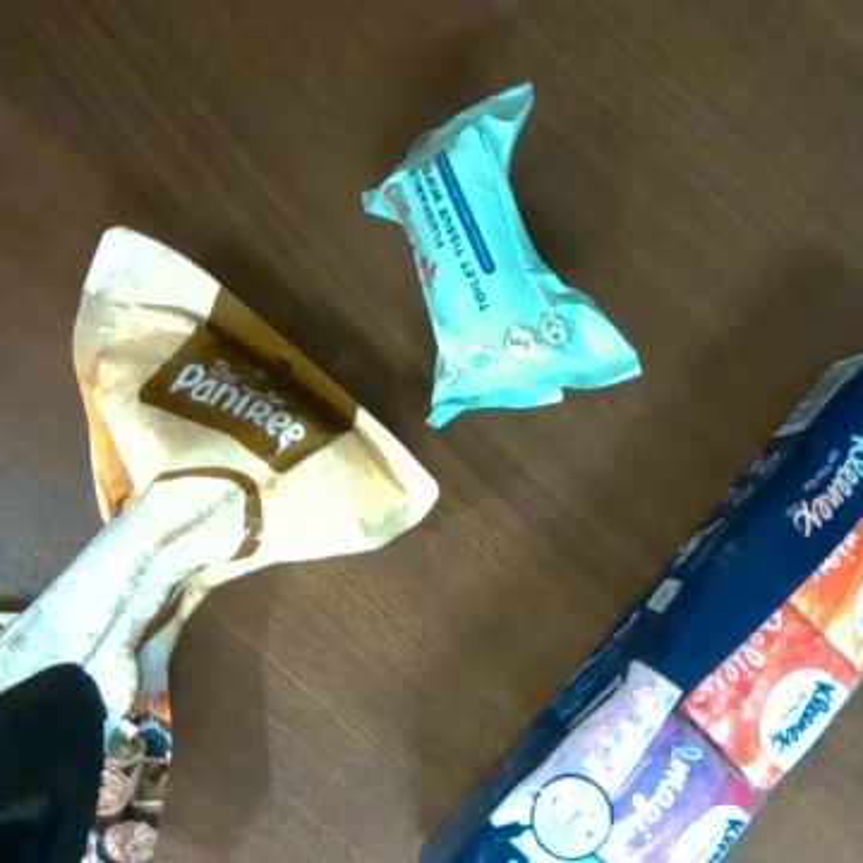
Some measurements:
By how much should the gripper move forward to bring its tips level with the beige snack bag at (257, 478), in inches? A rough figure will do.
6in
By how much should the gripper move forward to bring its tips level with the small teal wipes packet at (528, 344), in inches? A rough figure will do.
8in
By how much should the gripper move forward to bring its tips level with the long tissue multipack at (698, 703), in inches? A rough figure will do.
5in
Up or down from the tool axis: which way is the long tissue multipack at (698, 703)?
down
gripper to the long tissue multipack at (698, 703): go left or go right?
right
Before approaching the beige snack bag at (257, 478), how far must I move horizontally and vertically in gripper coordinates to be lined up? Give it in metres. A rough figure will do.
0.10m left / 0.06m down
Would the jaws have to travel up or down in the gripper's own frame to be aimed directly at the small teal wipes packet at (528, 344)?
down
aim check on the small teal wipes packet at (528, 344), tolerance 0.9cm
no
